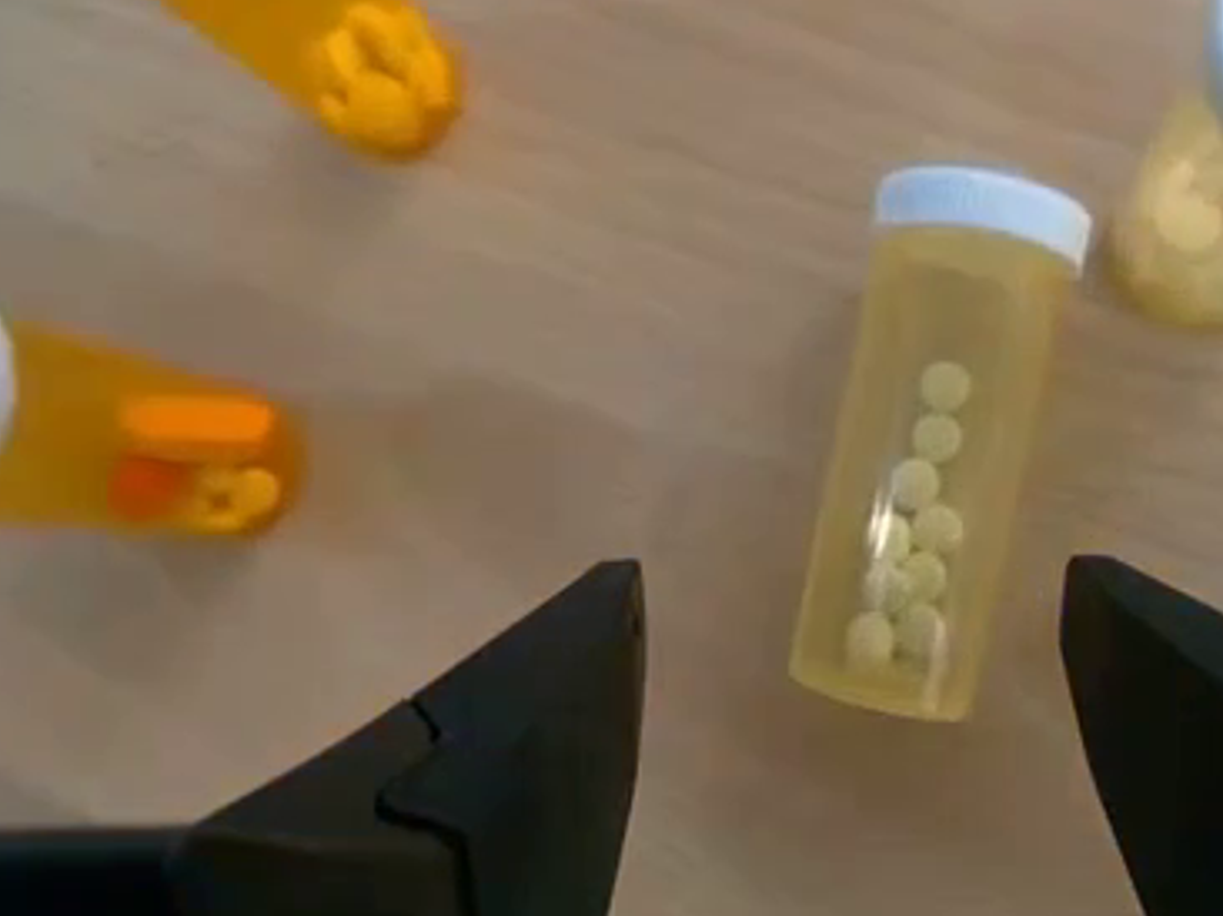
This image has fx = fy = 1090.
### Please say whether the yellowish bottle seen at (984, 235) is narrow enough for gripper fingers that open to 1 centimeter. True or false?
False.

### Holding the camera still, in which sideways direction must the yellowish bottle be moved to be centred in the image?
left

